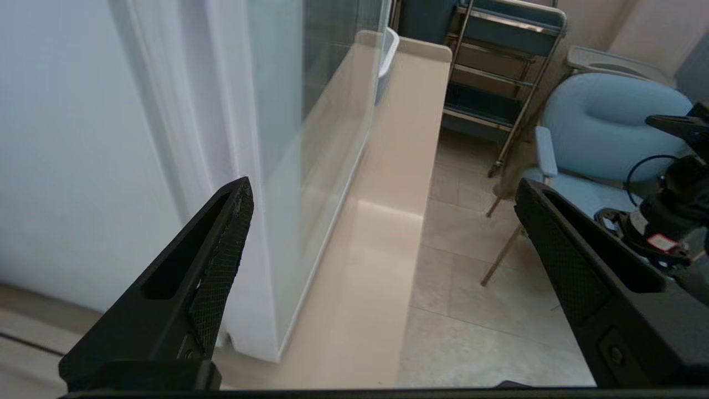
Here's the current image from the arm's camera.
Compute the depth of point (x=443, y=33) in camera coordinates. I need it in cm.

Around 173.1 centimeters.

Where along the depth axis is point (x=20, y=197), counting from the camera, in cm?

Close to 20.8 centimeters.

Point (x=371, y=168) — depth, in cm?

It's about 54.7 centimeters away.

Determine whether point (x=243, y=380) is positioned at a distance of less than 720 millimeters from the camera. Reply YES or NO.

YES.

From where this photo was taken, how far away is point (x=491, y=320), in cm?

Maybe 142.7 centimeters.

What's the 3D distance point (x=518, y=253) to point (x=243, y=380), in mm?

Approximately 1649 millimeters.

